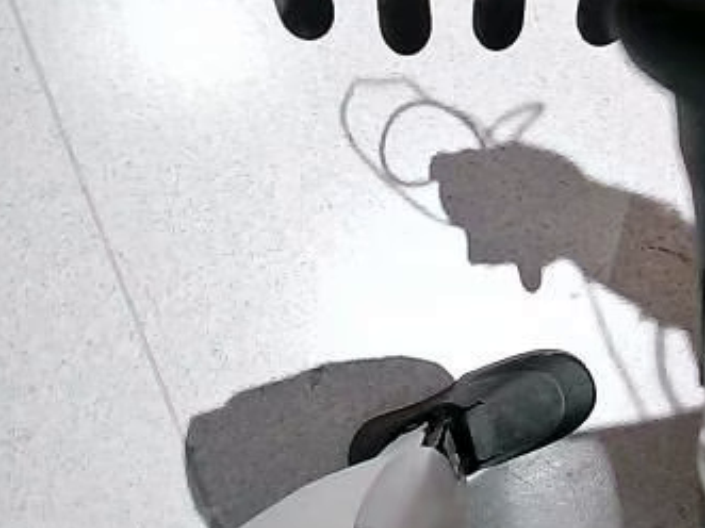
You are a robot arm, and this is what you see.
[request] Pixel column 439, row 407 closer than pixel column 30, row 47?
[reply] yep
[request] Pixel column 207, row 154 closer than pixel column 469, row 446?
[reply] nope
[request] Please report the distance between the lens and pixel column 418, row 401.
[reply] approximately 52.7 centimetres
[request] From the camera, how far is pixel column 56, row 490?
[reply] approximately 55.7 centimetres
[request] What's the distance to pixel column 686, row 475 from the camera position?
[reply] approximately 49.5 centimetres
